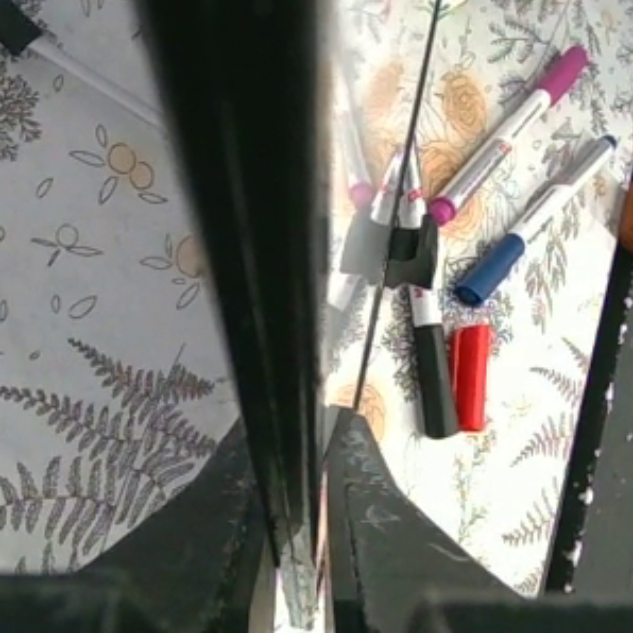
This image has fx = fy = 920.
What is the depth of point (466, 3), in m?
0.396
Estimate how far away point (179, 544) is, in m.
0.087
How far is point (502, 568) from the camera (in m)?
0.354
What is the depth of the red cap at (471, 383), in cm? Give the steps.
Real size ≈ 4.0 cm
Edges: (471, 326), (471, 432)
Size in the image = 432 − 326 = 106 px
Depth = focal length × real size ÷ size in the image = 920 × 4.0 ÷ 106 = 34.7 cm
